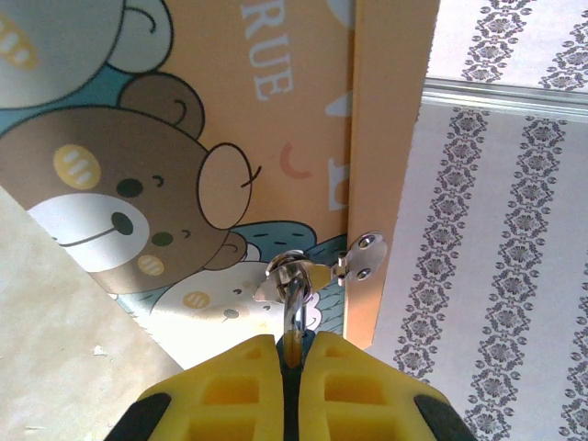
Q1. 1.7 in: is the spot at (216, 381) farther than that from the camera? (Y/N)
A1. Y

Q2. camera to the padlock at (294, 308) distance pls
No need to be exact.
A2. about 3 in

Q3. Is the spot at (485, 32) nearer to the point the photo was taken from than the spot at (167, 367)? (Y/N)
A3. N

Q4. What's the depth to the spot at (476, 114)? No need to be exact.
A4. about 29 in

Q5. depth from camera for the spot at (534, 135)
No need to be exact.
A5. about 27 in

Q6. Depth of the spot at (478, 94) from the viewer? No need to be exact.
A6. about 28 in

